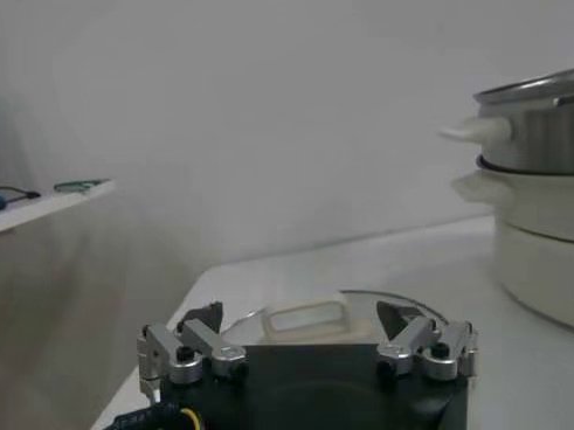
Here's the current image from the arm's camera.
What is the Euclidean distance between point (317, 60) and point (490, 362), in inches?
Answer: 20.7
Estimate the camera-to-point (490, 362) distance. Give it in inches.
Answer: 13.2
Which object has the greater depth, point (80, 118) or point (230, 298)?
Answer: point (80, 118)
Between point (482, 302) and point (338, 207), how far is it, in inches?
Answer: 13.1
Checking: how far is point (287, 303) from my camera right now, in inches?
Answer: 15.6
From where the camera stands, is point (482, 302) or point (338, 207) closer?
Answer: point (482, 302)
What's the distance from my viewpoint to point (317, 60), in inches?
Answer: 25.9
